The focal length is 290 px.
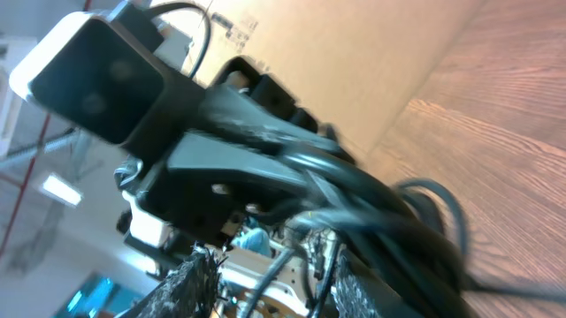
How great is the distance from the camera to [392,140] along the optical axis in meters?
0.878

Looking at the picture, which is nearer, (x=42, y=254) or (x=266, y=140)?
(x=266, y=140)

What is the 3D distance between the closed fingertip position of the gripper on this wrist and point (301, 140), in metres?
0.042

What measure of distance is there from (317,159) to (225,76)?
0.106 m

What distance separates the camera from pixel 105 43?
114 mm

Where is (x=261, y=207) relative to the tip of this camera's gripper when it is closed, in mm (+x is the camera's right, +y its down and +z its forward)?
(-9, -11, 44)

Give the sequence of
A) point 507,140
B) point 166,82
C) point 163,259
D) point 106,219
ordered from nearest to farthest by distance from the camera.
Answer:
point 166,82, point 163,259, point 507,140, point 106,219

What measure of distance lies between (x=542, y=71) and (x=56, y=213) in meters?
5.082

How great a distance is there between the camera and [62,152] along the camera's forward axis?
11.635 ft

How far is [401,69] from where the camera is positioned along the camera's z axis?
2.930 feet

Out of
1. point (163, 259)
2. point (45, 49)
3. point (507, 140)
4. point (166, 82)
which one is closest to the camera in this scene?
point (45, 49)

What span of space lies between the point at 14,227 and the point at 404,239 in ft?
15.854

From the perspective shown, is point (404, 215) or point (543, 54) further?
point (543, 54)

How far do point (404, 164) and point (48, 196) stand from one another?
462.0 centimetres

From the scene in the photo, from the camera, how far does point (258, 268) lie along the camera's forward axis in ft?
1.543

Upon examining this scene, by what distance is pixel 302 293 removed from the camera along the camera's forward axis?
445mm

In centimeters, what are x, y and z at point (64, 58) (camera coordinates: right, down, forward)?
(-8.0, -3.7, 10.5)

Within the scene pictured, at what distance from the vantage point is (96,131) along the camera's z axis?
0.399ft

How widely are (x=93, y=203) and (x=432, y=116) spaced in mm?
4458

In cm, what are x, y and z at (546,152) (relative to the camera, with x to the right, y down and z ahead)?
(39.6, -0.8, 42.4)

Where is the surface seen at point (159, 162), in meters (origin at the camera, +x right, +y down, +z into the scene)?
(-0.060, 0.002, 0.143)

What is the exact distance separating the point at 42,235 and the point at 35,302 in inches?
34.37

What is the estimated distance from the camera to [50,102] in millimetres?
106

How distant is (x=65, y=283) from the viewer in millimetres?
4075

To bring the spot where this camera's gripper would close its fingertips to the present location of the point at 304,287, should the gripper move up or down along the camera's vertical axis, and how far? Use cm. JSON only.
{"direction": "down", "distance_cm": 16.9}

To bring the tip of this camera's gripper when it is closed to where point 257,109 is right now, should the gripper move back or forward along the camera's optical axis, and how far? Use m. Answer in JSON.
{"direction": "forward", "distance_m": 0.029}

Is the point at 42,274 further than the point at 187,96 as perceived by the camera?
Yes
